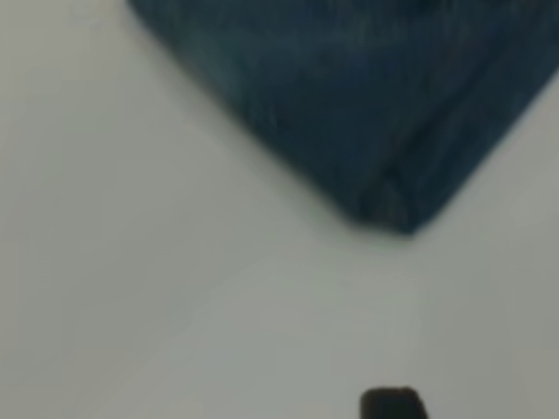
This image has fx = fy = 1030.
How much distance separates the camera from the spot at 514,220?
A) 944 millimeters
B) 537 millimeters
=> B
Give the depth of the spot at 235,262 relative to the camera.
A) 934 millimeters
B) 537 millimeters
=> B
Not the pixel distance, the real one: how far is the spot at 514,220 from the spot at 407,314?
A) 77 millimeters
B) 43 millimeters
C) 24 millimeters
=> A
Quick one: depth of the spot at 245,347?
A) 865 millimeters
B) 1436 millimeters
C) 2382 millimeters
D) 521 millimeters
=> D
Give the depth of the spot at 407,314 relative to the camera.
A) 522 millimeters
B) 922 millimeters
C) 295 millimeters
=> A
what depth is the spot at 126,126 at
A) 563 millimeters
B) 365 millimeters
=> A
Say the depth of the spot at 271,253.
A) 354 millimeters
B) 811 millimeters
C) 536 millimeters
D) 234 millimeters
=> C
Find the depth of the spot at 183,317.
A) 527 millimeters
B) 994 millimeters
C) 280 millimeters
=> A
